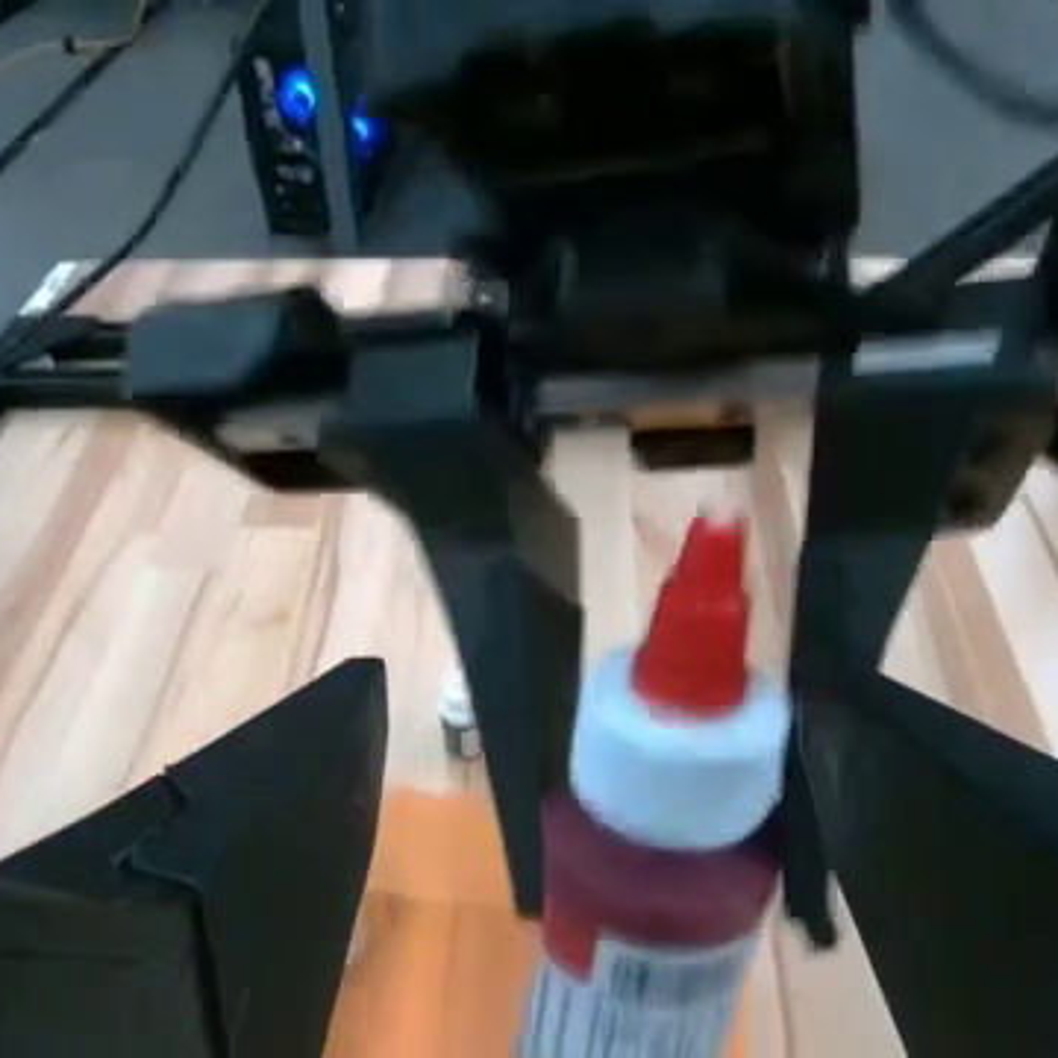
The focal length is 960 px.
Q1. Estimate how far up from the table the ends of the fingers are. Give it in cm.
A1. The drop is 27.4 centimetres.

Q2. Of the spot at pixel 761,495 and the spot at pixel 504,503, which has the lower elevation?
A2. It's the spot at pixel 761,495.

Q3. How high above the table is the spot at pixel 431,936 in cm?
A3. Its height is 0.0 centimetres.

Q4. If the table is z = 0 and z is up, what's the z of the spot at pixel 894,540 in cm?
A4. It's 27.2 centimetres up.

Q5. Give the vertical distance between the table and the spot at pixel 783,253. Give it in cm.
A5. Its height is 29.6 centimetres.

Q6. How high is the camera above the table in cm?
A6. The camera is at 36.5 centimetres.

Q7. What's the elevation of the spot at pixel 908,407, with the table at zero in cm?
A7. It's 28.9 centimetres up.

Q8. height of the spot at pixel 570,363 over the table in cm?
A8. Its height is 27.7 centimetres.

